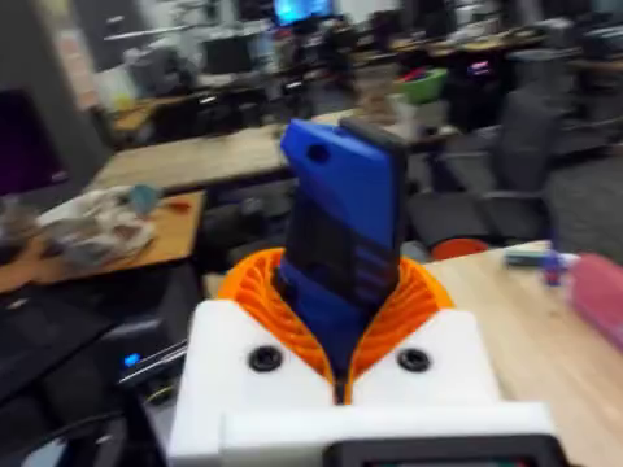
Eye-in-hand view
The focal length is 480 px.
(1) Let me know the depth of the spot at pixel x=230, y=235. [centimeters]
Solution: 246.5cm
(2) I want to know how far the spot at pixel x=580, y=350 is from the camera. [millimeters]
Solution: 729mm
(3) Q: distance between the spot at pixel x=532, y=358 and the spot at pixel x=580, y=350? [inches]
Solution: 3.0in
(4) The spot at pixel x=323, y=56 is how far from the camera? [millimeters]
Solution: 4974mm
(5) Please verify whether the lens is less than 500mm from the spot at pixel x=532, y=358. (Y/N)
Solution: N
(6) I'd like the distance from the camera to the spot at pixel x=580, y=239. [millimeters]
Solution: 2218mm
